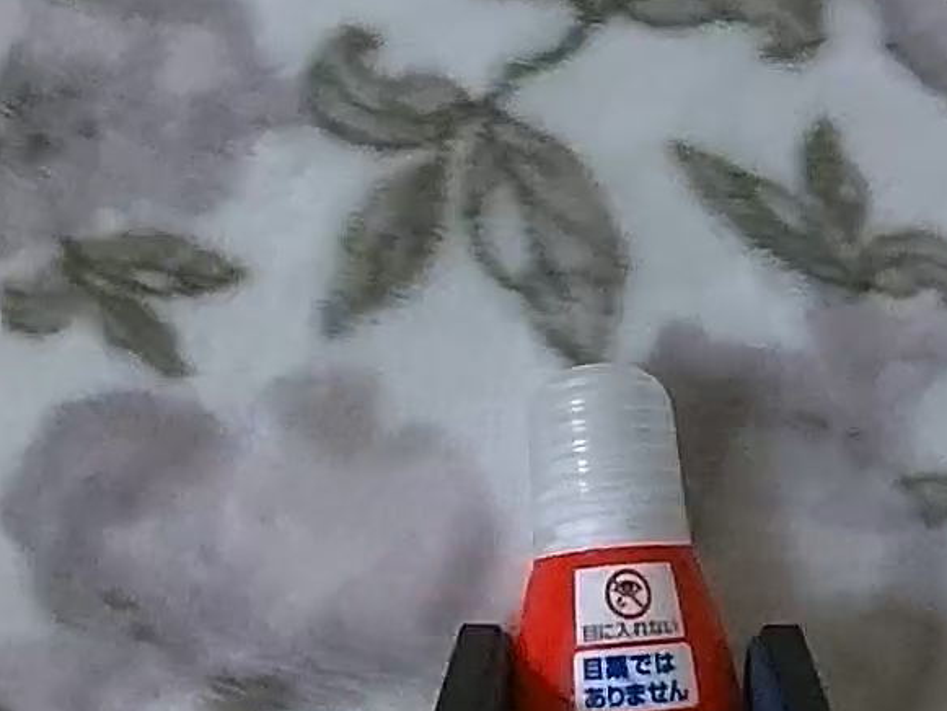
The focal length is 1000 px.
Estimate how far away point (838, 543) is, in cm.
13.9
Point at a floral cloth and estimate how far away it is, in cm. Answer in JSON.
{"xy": [13, 56], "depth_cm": 13.7}
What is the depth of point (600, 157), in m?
0.15
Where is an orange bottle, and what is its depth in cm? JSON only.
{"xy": [628, 695], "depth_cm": 10.9}
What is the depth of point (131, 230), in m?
0.13
